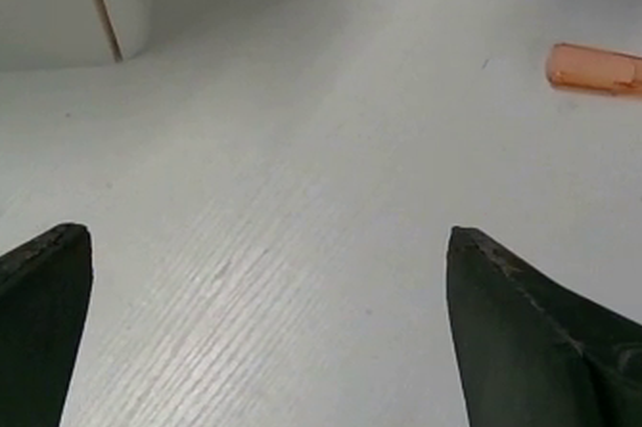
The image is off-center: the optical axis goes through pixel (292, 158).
<question>hey, could you tell me where the orange tube is compared to the gripper's fingertips? i'd like x, y, z in m, with the camera's axes being x right, y up, z backward.</question>
<answer>[0.198, 0.069, -0.292]</answer>
